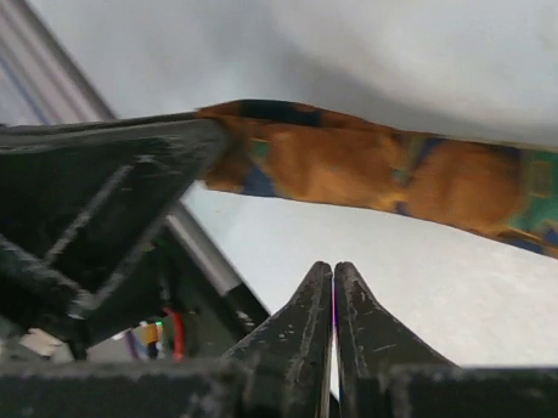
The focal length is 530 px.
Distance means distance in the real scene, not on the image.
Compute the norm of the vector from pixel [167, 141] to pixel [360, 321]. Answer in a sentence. It's about 128 mm.
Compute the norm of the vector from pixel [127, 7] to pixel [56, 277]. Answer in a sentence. It's about 184 mm.
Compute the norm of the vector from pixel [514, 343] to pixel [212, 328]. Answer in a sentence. It's about 193 mm.
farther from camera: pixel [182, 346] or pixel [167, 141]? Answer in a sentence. I'd go with pixel [182, 346].
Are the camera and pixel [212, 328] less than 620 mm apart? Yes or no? yes
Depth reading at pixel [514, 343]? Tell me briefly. Roughly 192 mm.
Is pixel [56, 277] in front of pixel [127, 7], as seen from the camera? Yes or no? yes
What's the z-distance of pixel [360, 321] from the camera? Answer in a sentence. It's 96 mm away.
